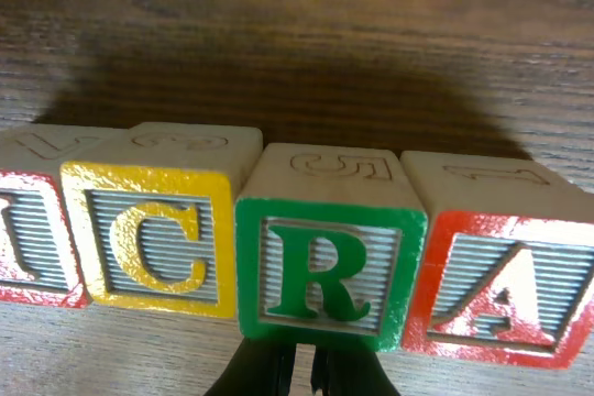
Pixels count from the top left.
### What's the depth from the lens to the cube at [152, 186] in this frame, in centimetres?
5.8

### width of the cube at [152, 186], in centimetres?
2.9

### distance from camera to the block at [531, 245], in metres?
0.055

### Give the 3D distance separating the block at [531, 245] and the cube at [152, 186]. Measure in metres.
0.061

